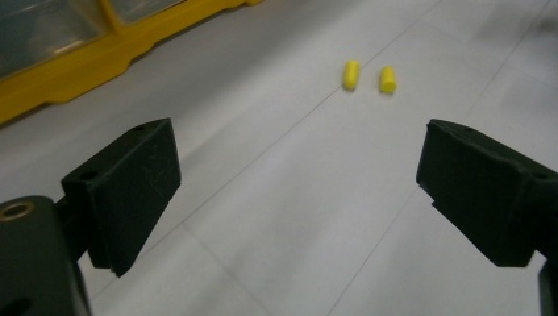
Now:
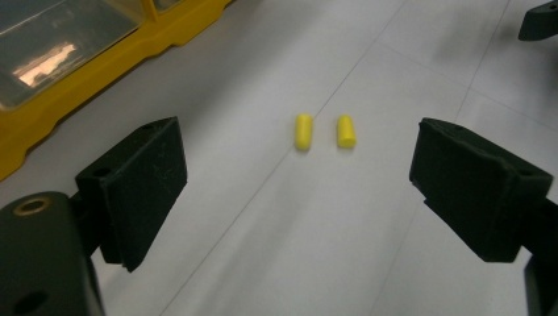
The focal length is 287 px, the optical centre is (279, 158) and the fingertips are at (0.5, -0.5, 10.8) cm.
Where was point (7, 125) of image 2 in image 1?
[123, 35]
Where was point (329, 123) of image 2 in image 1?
[374, 73]
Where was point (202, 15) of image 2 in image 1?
out of view
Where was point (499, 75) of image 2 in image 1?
[534, 56]
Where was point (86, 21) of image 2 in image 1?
out of view
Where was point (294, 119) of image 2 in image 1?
[344, 64]
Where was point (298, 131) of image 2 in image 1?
[346, 73]
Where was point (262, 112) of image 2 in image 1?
[316, 59]
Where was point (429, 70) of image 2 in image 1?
[467, 46]
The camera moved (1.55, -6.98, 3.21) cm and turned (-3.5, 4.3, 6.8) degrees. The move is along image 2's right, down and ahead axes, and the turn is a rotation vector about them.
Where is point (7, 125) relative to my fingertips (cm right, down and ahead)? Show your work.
Match in image 1: (123, 35)
Lens distortion: small
Without the rotation = (123, 35) rotated by (3.5, -4.3, -6.8) degrees = (73, 30)
Shift in y = 30 − 125 = -95 px
Pixels from centre = 30 − 158 = -128 px
Depth = (focal length × move down − pixels from centre × move ahead) ÷ shift = (287 × (-6.98) − (-128) × 3.21) ÷ (-95) = (-2003.26 − (-410.88)) ÷ (-95) = -1592.38 ÷ (-95) = 16.8 cm
Right of the camera ≈ -16.1 cm
Down from the camera ≈ -1.9 cm
Offset = (right, down, depth) − fingertips = (-16.1, -1.9, 16.8) − (0.5, -0.5, 10.8) = (-16.6, -1.4, 6.0) cm
Between the fingers? no
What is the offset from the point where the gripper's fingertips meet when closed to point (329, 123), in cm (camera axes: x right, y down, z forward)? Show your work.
Match in image 1: (374, 73)
Lens distortion: small
Without the rotation = (374, 73) rotated by (3.5, -4.3, -6.8) degrees = (341, 46)
Shift in y = 46 − 123 = -77 px
Pixels from centre = 46 − 158 = -112 px
Depth = (focal length × move down − pixels from centre × move ahead) ÷ shift = (287 × (-6.98) − (-112) × 3.21) ÷ (-77) = (-2003.26 − (-359.52)) ÷ (-77) = -1643.74 ÷ (-77) = 21.3 cm
Right of the camera = (x − centre x) × depth ÷ focal length = (329 − 279) × 21.3 ÷ 287 = 3.7 cm
Down from the camera = (y − centre y) × depth ÷ focal length = (123 − 158) × 21.3 ÷ 287 = -2.6 cm
Offset = (right, down, depth) − fingertips = (3.7, -2.6, 21.3) − (0.5, -0.5, 10.8) = (3.2, -2.1, 10.5) cm
Between the fingers? no
